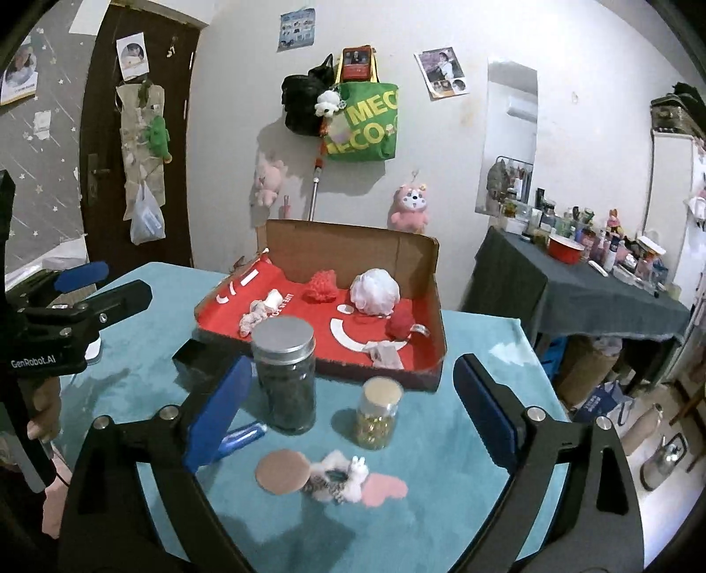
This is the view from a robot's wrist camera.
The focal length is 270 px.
**If the picture loses rows of pixels from its top, does the furry scrunchie outlast the white puff?**
yes

**Would a camera move just long enough to touch the white puff be too short to touch the furry scrunchie?**
no

**If objects were handed over in order from the top of the image to the bottom, which of the furry scrunchie or the white puff would be handed over last?**
the furry scrunchie

